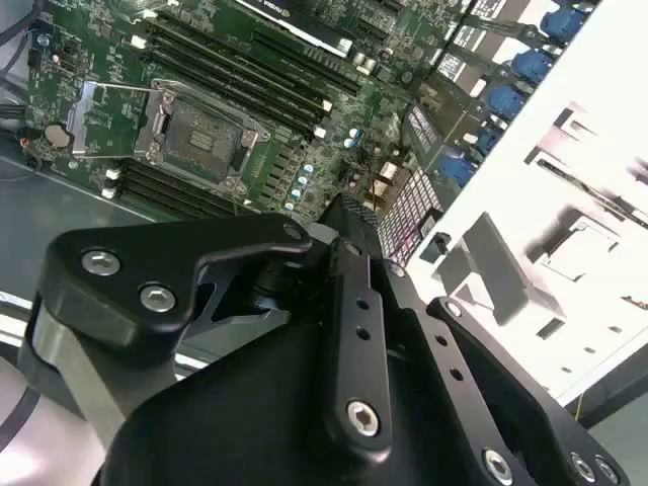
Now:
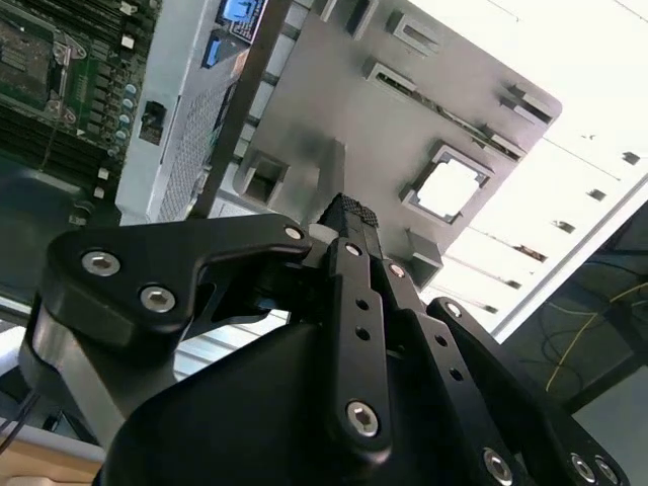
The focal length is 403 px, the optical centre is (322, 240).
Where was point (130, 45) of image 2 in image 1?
[321, 135]
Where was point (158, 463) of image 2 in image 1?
on the gripper
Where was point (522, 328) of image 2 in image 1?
hidden
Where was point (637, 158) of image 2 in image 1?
out of view
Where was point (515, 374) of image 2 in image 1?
on the gripper
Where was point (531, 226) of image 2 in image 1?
[642, 280]
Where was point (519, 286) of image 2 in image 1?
[622, 331]
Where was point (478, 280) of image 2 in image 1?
[584, 326]
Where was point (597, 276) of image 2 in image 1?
hidden
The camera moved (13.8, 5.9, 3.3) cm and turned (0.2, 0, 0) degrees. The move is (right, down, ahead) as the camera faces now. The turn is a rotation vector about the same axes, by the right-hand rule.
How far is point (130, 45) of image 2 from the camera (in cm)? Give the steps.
In image 1: (321, 135)
Lens distortion: small
Without the rotation = (321, 135) rotated by (-0.2, 0, 0) degrees = (321, 137)
Disparity in x = 321 − 130 = 191 px
Pixels from centre = 321 − 322 = -1 px
Depth = (focal length × move right − pixels from centre × move ahead) ÷ disparity = (403 × 13.8 − (-1) × 3.3) ÷ 191 = (5561.4 − (-3.3)) ÷ 191 = 5564.7 ÷ 191 = 29.1 cm
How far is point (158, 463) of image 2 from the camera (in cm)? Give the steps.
In image 1: it moves with the camera, so can't triangulate
Estimated depth ≈ 5.2 cm
